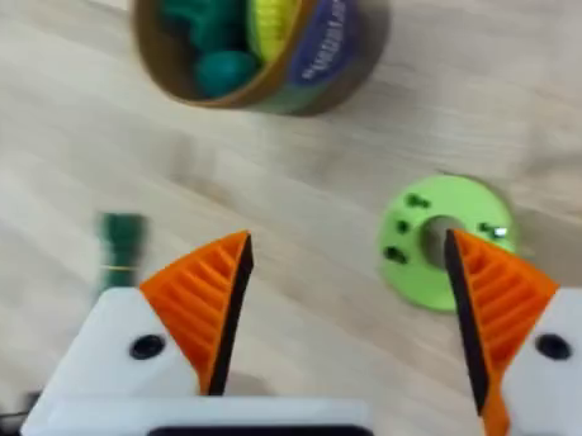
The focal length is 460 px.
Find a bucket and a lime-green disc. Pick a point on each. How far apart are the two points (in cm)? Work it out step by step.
Bucket: pixel (288, 86), depth ≈ 29.3 cm
Lime-green disc: pixel (449, 200), depth ≈ 29.6 cm
Difference across the image ≈ 12.5 cm
Depth difference = 29.6 − 29.3 = 0.3 cm
Total distance = √(difference across the image² + depth difference²) = √(12.5² + 0.3²) = 12.5 cm
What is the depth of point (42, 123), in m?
0.52
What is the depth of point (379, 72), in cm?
33.8
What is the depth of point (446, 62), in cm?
31.5
